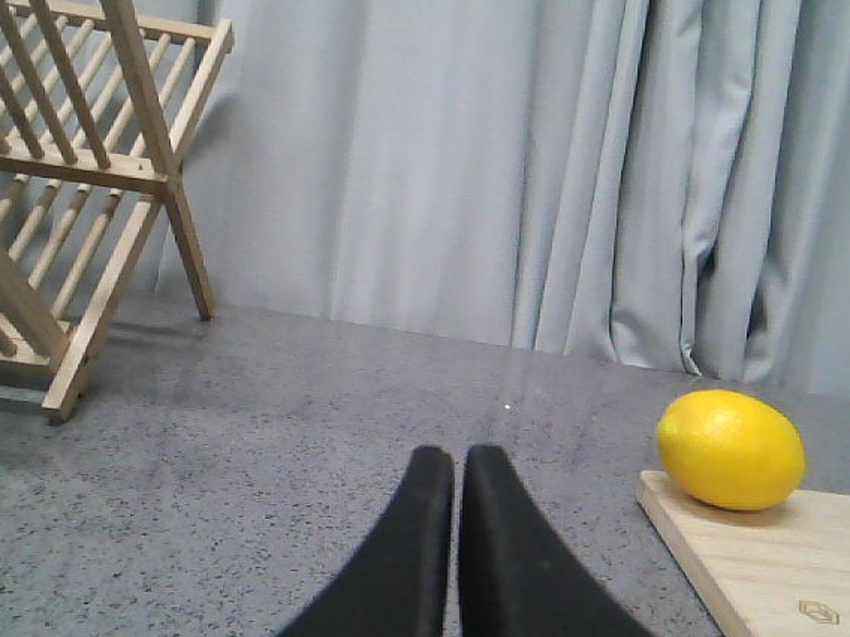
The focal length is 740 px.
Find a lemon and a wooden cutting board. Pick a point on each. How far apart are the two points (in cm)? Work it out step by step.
Lemon: at (731, 449), depth ≈ 38.8 cm
Wooden cutting board: at (816, 583), depth ≈ 35.2 cm
Offset across the image ≈ 6.1 cm
Depth offset = 38.8 − 35.2 = 3.6 cm
Distance = √(offset across the image² + depth offset²) = √(6.1² + 3.6²) = 7.1 cm
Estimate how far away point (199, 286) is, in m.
0.650
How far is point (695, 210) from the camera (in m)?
0.740
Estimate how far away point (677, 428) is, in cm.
40.3
